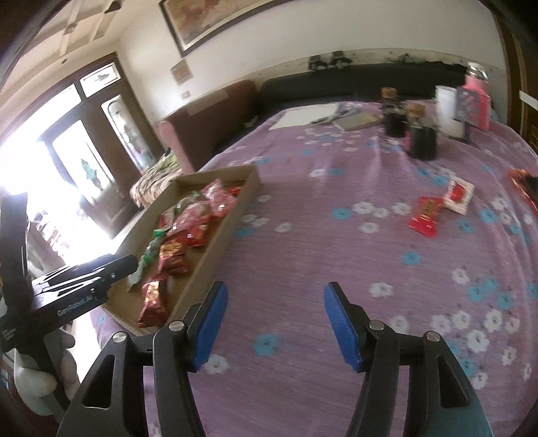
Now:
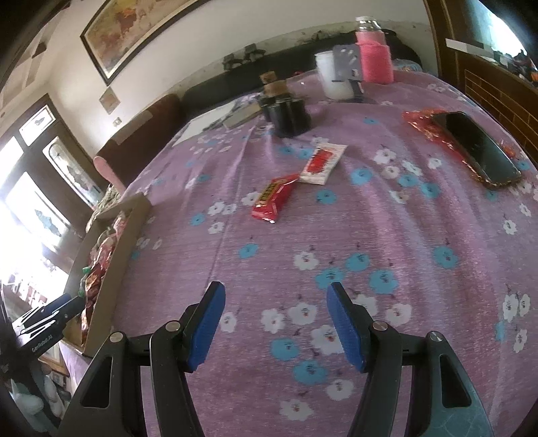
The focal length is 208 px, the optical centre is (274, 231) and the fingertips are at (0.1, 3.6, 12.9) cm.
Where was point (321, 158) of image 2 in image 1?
[459, 190]
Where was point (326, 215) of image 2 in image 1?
[469, 242]
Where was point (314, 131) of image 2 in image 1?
[441, 161]
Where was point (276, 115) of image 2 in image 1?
[414, 136]
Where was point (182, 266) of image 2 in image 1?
[331, 259]
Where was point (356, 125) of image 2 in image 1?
[475, 168]
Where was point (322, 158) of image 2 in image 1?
[460, 191]
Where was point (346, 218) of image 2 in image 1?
[482, 248]
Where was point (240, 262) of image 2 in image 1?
[405, 268]
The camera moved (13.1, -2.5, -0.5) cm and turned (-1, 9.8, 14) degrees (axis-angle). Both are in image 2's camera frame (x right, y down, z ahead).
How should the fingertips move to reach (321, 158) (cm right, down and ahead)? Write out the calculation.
Same point in image 1: (459, 190)
Lens distortion: too large to triangulate
Depth by eye ~ 22.7 cm
Right of the camera ~ 5.5 cm
Down from the camera ~ -8.5 cm
From the fingertips = (right, down, depth) - fingertips = (5.5, -8.5, 22.7) - (0.1, 3.6, 12.9) = (5.4, -12.1, 9.8) cm
Is that point where the fingertips would close? no
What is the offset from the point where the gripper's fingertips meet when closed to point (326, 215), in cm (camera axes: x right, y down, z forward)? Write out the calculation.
Same point in image 1: (469, 242)
Lens distortion: too large to triangulate
Depth by eye ~ 18.7 cm
Right of the camera = (x - centre x) * depth / focal length = (326 - 274) * 18.7 / 208 = 4.7 cm
Down from the camera = (y - centre y) * depth / focal length = (215 - 231) * 18.7 / 208 = -1.4 cm
From the fingertips = (right, down, depth) - fingertips = (4.7, -1.4, 18.7) - (0.1, 3.6, 12.9) = (4.6, -5.0, 5.8) cm
Is that point where the fingertips would close? no
